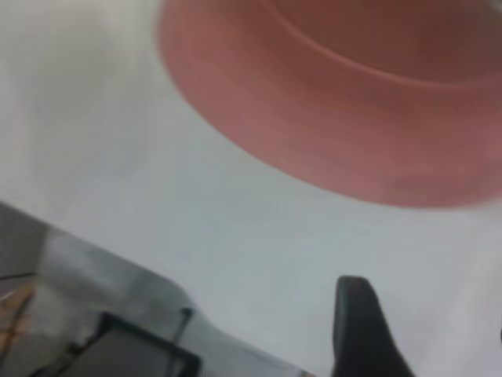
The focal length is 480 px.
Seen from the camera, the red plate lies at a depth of 33.5 cm.
